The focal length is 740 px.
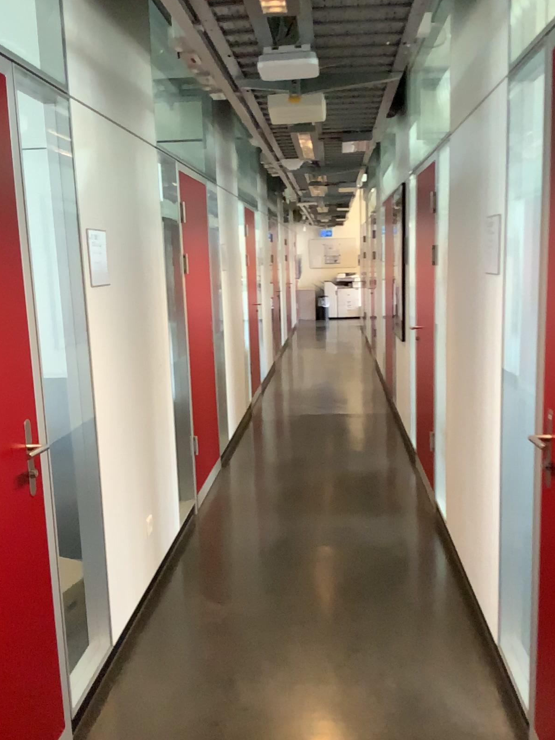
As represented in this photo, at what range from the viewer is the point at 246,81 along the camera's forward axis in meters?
3.10

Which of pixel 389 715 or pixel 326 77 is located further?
pixel 326 77

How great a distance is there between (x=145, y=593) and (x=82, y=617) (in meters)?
0.70

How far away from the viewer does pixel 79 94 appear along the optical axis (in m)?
2.73

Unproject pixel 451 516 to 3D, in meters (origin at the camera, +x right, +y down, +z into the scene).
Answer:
(0.89, 0.75, 3.75)

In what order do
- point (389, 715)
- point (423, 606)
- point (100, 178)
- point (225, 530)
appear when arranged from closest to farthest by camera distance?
point (389, 715)
point (100, 178)
point (423, 606)
point (225, 530)

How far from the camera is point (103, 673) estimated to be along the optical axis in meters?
2.82

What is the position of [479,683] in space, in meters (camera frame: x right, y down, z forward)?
(0.73, 1.14, 2.66)

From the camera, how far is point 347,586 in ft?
11.5

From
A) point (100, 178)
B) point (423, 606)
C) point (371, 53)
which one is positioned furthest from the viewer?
point (423, 606)

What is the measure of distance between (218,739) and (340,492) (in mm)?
2537

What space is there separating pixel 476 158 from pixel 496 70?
0.38 m

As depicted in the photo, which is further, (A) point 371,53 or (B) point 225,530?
(B) point 225,530

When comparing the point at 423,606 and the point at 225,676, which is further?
the point at 423,606

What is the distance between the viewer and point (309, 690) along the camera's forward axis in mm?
2674

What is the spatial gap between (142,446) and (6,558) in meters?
1.49

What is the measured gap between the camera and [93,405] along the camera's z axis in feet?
9.19

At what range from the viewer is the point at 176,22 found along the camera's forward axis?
242 centimetres

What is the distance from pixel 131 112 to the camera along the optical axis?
344 centimetres

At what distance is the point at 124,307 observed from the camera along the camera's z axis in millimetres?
3257

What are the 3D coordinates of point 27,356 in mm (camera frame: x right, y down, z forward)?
(-712, -39, 2115)

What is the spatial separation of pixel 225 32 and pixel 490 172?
1160mm

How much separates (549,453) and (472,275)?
146cm
